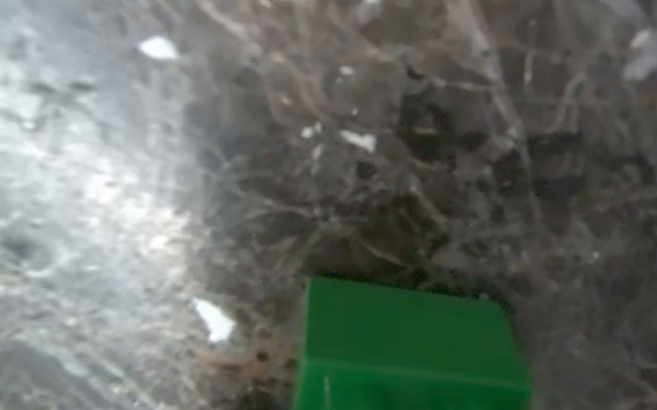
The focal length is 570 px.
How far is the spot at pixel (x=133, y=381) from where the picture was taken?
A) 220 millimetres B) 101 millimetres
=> B)
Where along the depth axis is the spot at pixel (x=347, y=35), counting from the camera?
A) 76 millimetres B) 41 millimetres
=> A)
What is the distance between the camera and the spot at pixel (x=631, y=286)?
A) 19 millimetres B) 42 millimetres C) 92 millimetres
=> C)
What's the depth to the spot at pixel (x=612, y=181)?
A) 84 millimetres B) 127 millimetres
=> A)
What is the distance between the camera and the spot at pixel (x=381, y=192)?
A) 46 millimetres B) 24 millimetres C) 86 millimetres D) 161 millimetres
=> C)
